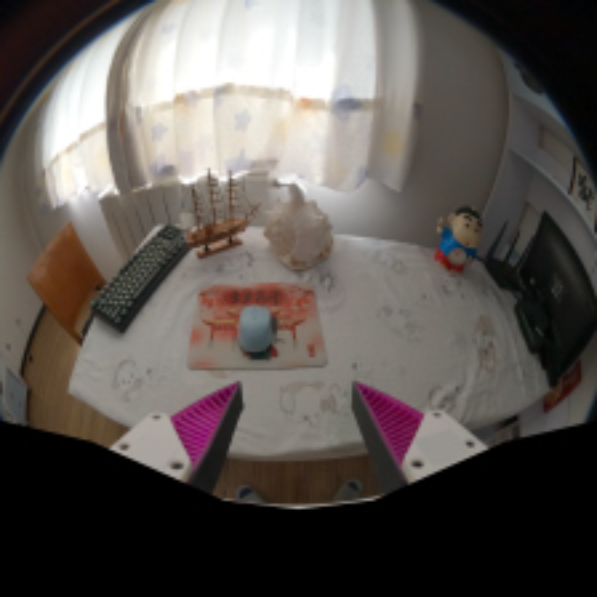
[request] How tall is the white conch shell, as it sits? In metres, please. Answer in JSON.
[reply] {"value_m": 0.143}
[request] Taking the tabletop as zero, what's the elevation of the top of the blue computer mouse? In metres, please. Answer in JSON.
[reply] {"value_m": 0.049}
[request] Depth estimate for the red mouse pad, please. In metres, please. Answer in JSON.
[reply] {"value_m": 0.423}
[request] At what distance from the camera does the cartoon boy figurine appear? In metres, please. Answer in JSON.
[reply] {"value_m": 0.551}
